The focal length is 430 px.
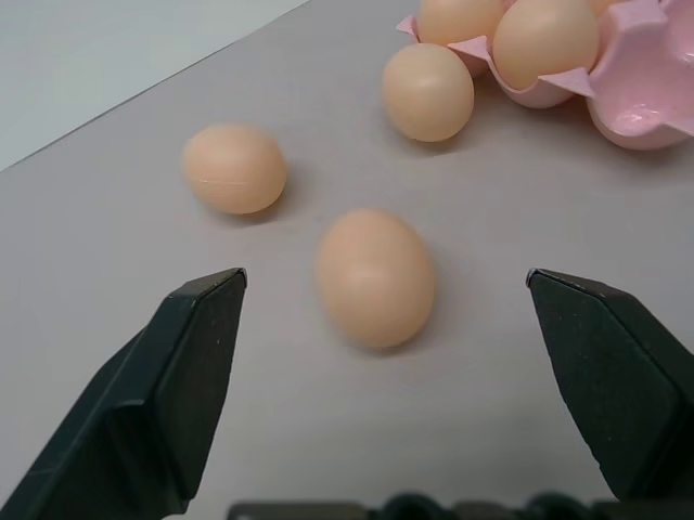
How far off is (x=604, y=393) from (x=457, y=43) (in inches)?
6.27

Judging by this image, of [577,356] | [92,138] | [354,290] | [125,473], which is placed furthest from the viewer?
[92,138]

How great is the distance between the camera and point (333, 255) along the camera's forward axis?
13.8 cm

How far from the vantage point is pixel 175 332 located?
6.7cm

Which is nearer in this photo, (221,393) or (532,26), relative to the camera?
(221,393)

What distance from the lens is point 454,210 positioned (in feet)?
0.553

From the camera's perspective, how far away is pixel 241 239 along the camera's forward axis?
18.4 centimetres

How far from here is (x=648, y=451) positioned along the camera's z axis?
0.063 meters

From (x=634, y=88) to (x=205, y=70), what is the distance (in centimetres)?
23.9

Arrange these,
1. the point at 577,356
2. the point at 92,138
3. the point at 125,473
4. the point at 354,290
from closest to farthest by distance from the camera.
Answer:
the point at 125,473 < the point at 577,356 < the point at 354,290 < the point at 92,138

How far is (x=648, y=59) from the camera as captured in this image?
0.532 ft

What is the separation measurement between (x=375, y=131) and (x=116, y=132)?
0.162 meters

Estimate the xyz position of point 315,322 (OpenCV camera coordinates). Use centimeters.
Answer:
(-1.1, 2.1, 15.0)

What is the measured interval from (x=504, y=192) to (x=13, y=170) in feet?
0.936

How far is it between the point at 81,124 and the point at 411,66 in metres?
0.219

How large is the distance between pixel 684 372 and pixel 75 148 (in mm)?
302

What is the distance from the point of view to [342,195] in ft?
0.611

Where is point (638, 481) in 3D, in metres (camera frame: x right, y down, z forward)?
(0.045, 0.034, 0.065)

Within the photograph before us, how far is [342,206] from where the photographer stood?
18.3 centimetres

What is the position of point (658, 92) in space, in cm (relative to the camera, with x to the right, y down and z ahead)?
(12.1, -6.6, 16.4)

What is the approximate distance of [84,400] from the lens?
6.0 cm

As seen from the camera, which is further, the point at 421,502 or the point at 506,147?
the point at 506,147

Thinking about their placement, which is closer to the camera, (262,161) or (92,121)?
(262,161)
